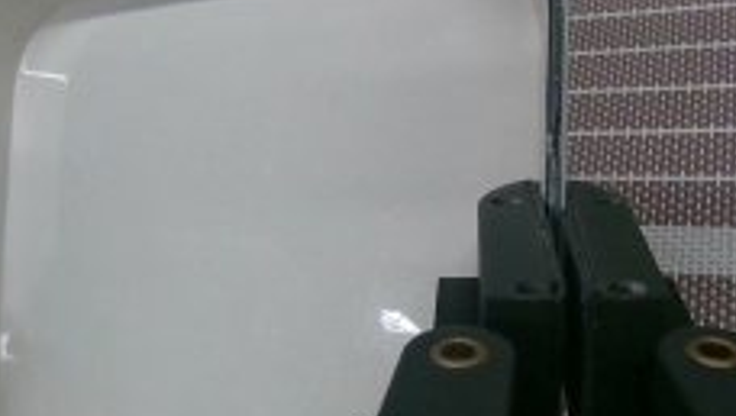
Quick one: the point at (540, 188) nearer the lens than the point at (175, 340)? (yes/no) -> Yes
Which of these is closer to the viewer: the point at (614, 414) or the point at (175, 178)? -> The point at (614, 414)
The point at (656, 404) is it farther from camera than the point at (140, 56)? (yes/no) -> No
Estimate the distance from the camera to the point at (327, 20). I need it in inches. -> 6.4 inches
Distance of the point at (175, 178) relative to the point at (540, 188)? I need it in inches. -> 3.9 inches
